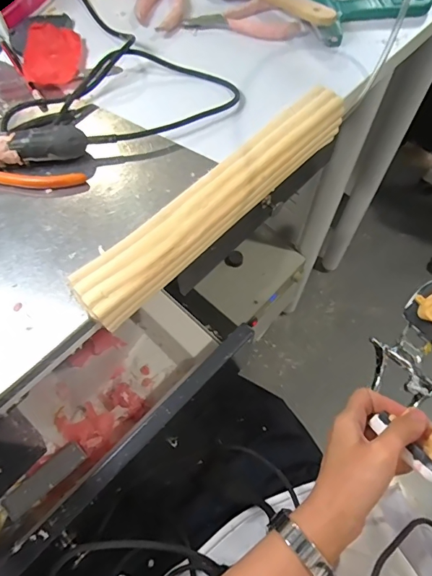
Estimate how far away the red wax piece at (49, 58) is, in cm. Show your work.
Endpoints: (48, 22), (48, 86)
Actual span ≈ 6.5 cm
Span in the image = 86 - 22 = 64 px
Focal length ≈ 420 px
Depth = focal length · actual span / span in the image = 420 · 6.5 / 64 = 42.7 cm
